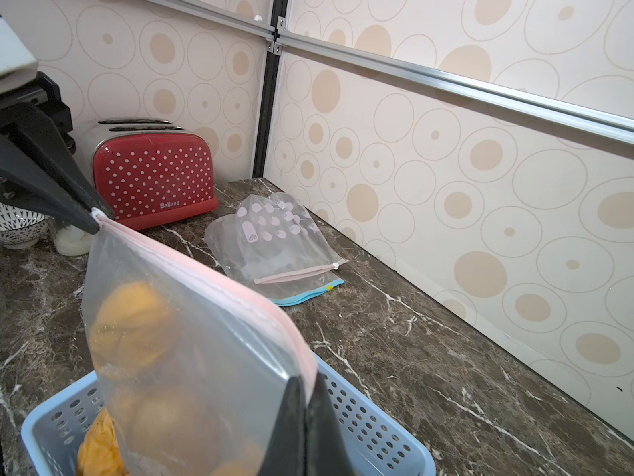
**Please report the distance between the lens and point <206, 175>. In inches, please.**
25.6 inches.

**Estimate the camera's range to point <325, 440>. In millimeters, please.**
66 millimeters.

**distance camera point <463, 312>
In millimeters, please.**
678 millimeters.

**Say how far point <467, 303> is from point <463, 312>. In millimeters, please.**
24 millimeters.

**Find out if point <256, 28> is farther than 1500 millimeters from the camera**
No.

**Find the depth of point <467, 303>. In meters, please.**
0.671 meters.

